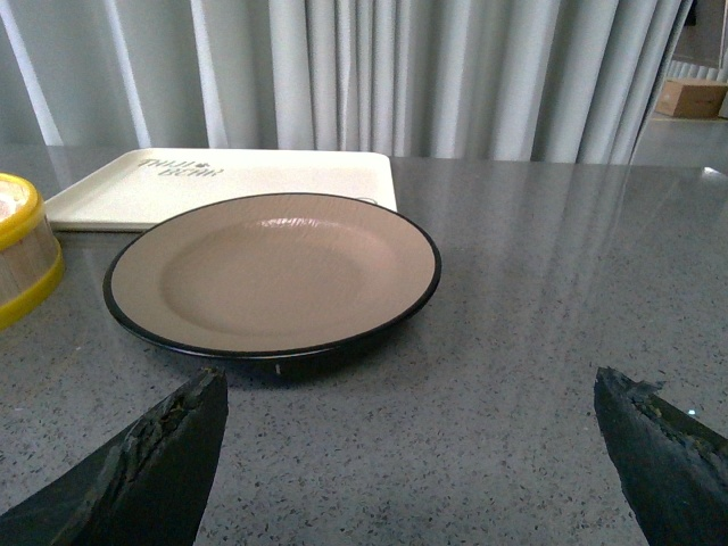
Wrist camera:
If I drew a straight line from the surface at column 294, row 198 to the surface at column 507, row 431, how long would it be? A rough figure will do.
I get 0.26 m.
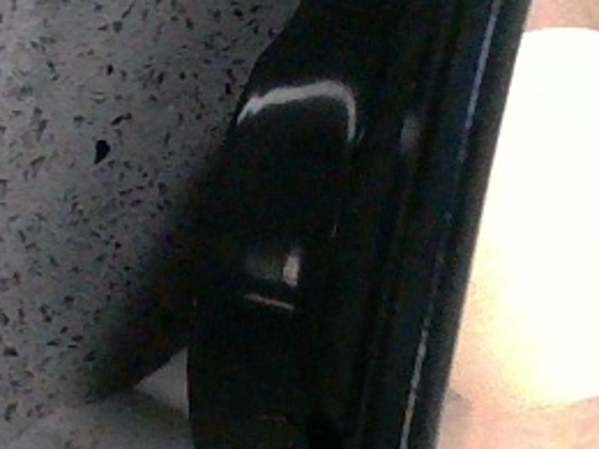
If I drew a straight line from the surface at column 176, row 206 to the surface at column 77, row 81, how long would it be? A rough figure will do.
I get 0.04 m.
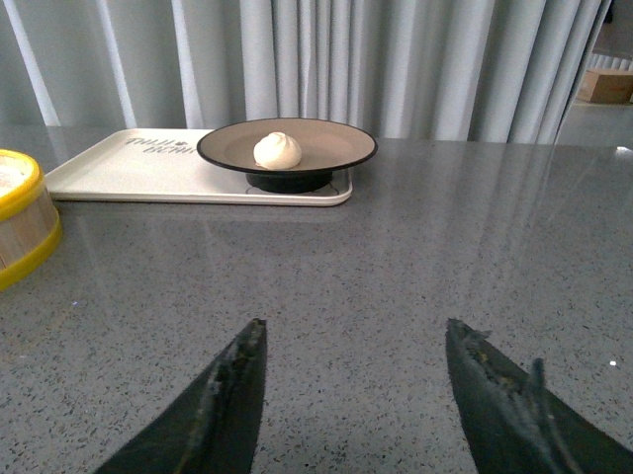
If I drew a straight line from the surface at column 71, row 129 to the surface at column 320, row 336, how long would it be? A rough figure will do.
I get 0.72 m.
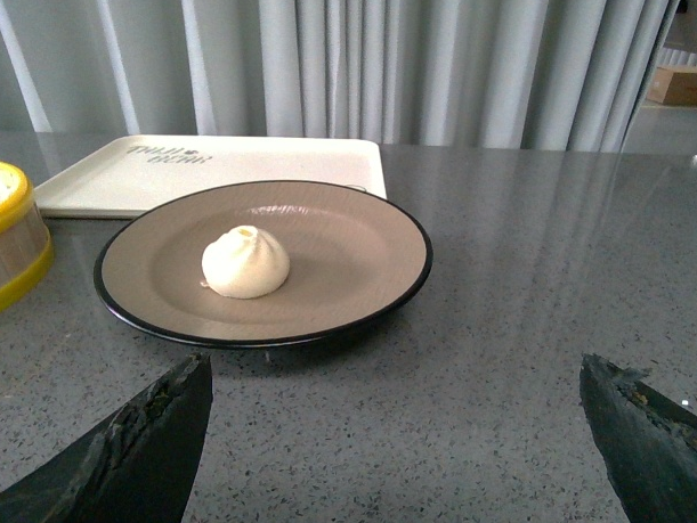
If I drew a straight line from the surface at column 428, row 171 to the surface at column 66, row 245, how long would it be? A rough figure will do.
I get 0.43 m.
